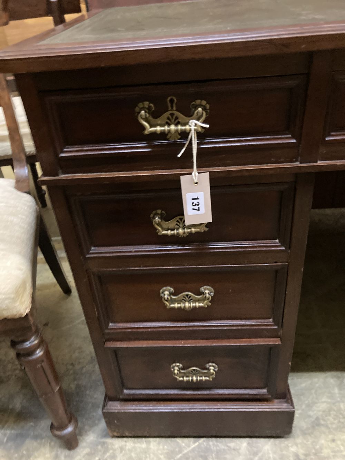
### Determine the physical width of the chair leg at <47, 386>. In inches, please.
Close to 1.8 in.

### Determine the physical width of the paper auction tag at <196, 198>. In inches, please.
Close to 1.6 in.

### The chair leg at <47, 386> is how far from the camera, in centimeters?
Somewhere near 100.0 cm.

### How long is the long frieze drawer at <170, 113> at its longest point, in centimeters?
Best guess, 34.9 cm.

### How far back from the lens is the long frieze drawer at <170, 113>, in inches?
Roughly 30.2 in.

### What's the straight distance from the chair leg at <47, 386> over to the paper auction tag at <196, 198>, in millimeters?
roughly 454 mm

